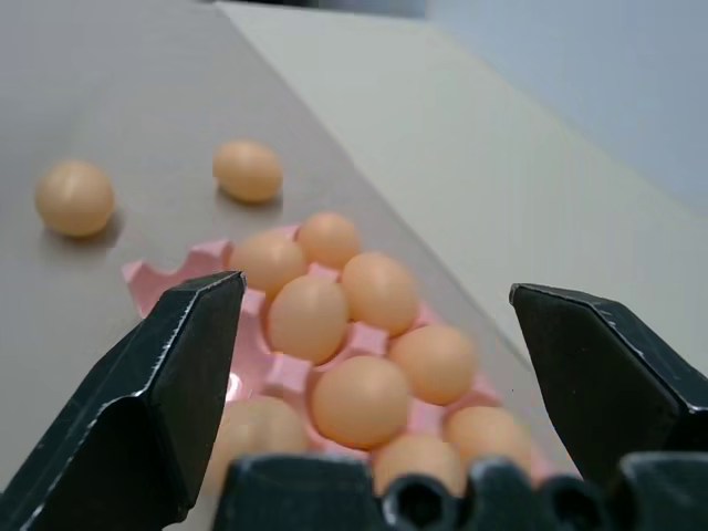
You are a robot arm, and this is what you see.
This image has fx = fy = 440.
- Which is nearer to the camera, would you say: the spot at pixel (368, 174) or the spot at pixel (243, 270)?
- That would be the spot at pixel (243, 270).
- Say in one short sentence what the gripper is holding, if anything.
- The gripper's jaws are open and it doesn't appear to be holding anything.
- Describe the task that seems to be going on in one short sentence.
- The gripper seems to be placing loose eggs into a carton.
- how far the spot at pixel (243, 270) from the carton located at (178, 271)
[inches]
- I get 1.5 inches.
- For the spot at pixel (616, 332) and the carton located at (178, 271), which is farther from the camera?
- The more distant is the carton located at (178, 271).
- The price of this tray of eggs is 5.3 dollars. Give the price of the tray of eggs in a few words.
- 5.3 dollars
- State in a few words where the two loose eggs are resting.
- on the grey surface, next to the pink carton
